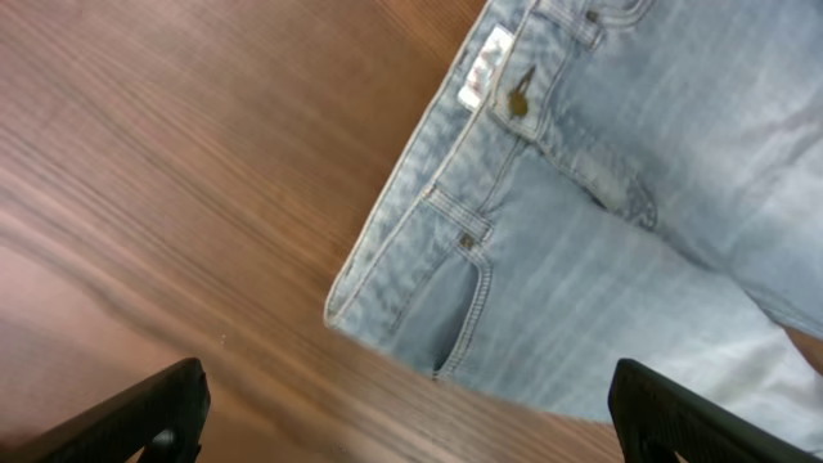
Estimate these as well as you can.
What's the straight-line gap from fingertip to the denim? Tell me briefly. It's 10.2 inches.
